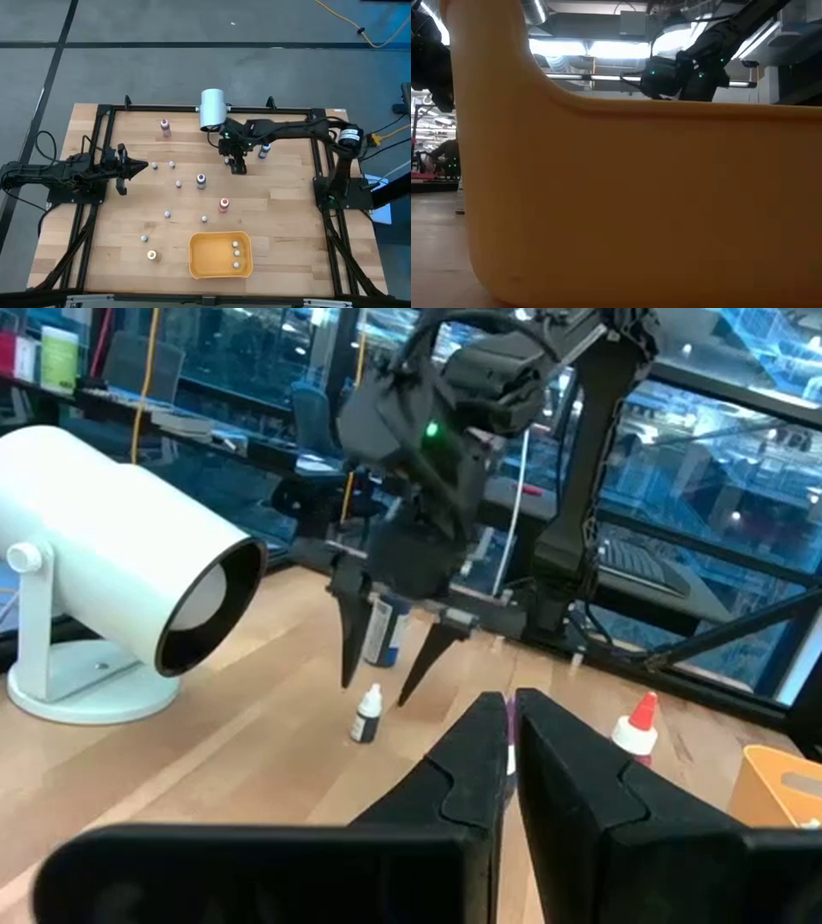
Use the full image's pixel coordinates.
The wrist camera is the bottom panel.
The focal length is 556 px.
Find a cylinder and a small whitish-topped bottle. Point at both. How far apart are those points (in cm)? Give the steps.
Cylinder: at (101, 557), depth ≈ 31.5 cm
Small whitish-topped bottle: at (365, 717), depth ≈ 43.0 cm
Difference across the image ≈ 17.3 cm
Depth difference = 43.0 − 31.5 = 11.5 cm
Total distance = √(difference across the image² + depth difference²) = √(17.3² + 11.5²) = 20.8 cm
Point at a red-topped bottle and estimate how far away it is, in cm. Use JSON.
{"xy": [637, 724], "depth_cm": 36.9}
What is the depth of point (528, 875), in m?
0.351
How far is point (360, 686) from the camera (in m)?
0.516
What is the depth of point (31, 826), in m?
0.277
